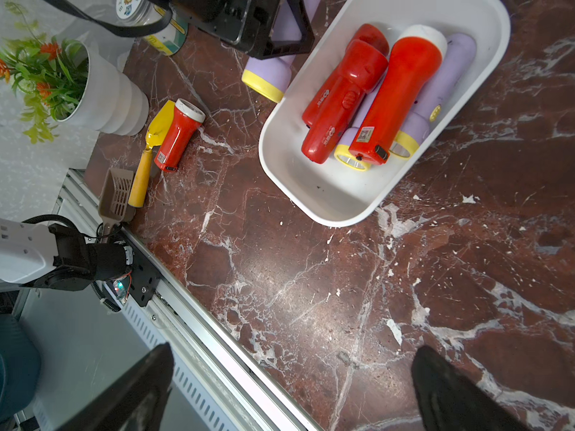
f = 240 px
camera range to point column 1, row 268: 0.30 m
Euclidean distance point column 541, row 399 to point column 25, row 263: 0.59 m
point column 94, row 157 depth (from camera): 0.57 m
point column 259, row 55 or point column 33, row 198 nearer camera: Point column 259, row 55
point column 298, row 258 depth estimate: 0.34 m
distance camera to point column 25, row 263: 0.31 m
